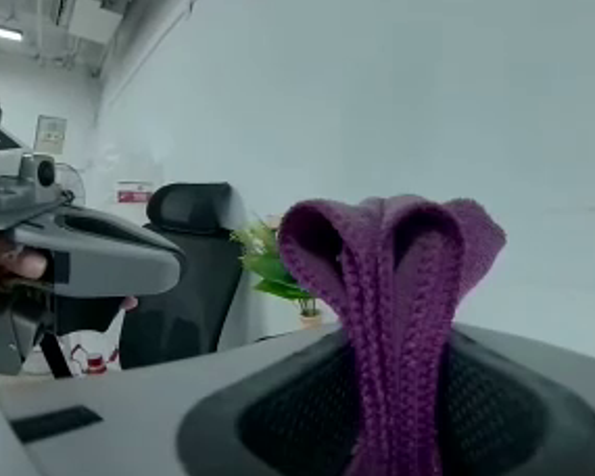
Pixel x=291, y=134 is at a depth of 798mm.
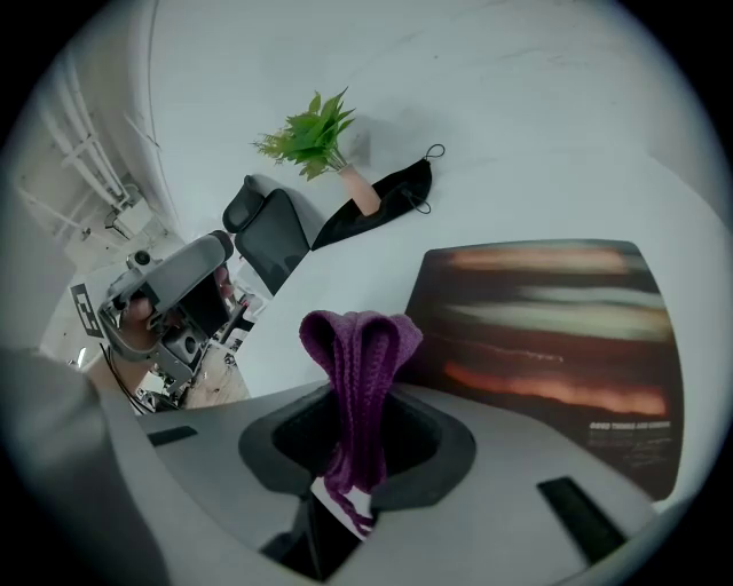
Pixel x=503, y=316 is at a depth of 112mm.
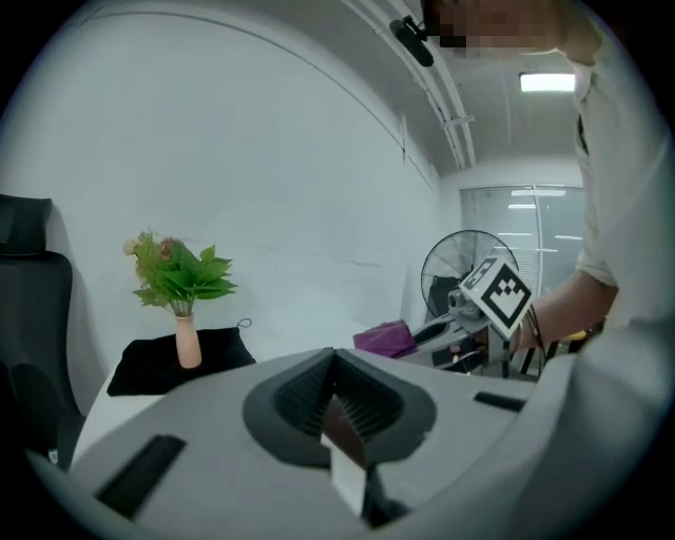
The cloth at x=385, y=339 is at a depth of 182mm.
